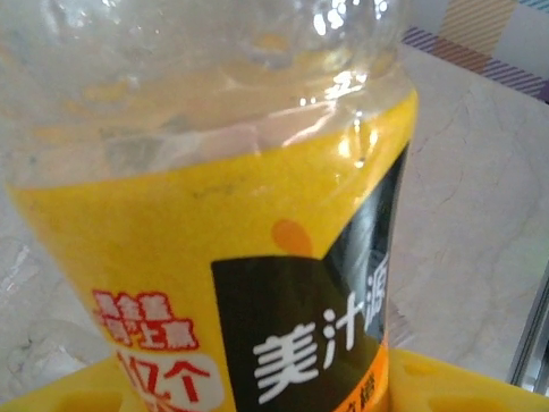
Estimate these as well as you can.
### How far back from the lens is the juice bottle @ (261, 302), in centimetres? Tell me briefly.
The range from the camera to the juice bottle @ (261, 302) is 5.3 centimetres.

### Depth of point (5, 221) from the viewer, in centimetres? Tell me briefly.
Point (5, 221) lies at roughly 45.8 centimetres from the camera.

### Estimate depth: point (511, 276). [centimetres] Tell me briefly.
From where the picture was taken, point (511, 276) is about 44.0 centimetres away.

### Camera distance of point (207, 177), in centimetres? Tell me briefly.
Point (207, 177) is at a depth of 4.8 centimetres.

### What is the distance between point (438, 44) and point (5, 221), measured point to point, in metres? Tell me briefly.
The real-world distance between point (438, 44) and point (5, 221) is approximately 0.654 metres.

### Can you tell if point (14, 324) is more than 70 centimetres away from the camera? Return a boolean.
false

